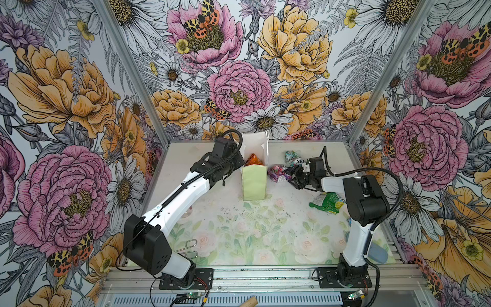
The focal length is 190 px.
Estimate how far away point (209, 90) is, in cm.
100.8
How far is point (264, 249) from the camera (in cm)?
82.9
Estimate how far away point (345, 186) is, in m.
0.591
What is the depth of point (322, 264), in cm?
79.8
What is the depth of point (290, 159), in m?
1.102
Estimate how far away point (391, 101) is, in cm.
93.0
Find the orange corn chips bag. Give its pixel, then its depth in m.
(253, 159), 0.990 m
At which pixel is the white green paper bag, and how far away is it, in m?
(255, 177), 0.810 m
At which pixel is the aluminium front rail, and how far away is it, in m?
(275, 280), 0.769 m
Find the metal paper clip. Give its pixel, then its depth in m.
(181, 250), 0.826 m
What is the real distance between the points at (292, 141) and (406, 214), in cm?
69.6
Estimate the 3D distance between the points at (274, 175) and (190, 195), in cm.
56.7
